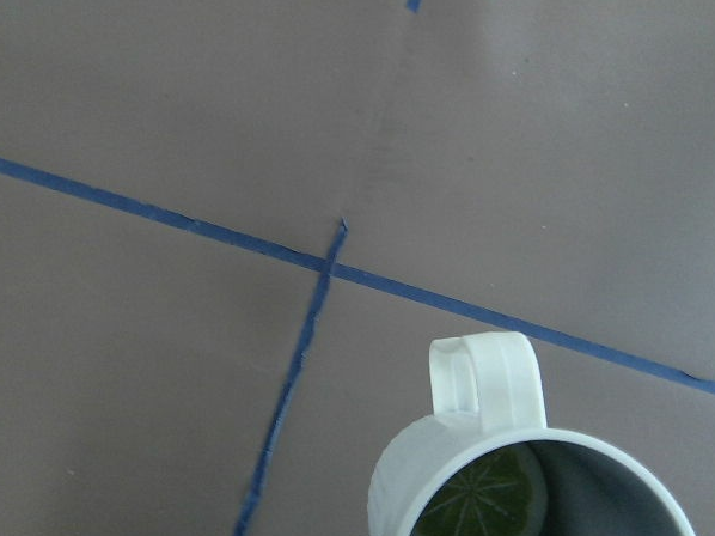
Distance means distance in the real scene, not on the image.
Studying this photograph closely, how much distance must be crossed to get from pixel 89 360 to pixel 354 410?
179mm

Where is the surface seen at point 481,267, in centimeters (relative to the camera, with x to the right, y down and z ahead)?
(9.1, 0.0, 41.2)

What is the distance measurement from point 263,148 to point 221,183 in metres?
0.038

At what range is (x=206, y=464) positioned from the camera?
36.6cm

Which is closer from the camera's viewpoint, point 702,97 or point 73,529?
point 73,529

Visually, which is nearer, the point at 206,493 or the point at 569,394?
the point at 206,493

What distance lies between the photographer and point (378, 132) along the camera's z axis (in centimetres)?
40.7

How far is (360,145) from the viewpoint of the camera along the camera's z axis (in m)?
0.404

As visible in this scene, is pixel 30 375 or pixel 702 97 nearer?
pixel 30 375

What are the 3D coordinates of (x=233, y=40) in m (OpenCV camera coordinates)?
(-0.088, -0.161, 0.395)

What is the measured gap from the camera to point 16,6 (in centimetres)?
37.1

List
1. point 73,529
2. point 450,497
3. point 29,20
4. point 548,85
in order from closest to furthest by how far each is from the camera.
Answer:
point 450,497 < point 73,529 < point 29,20 < point 548,85

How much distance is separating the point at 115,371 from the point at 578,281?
337mm

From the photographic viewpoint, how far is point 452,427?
0.638 ft

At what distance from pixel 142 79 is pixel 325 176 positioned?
0.141 meters

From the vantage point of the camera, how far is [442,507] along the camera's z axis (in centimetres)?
21.8

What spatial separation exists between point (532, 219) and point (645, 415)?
0.567 feet

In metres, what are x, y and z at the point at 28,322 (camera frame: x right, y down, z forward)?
(-0.212, 0.035, 0.355)

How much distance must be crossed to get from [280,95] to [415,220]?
0.132m

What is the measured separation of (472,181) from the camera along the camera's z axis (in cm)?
41.7

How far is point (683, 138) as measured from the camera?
0.452 metres

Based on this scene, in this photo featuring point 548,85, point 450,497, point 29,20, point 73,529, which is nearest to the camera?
point 450,497

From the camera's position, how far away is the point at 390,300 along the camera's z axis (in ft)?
1.306
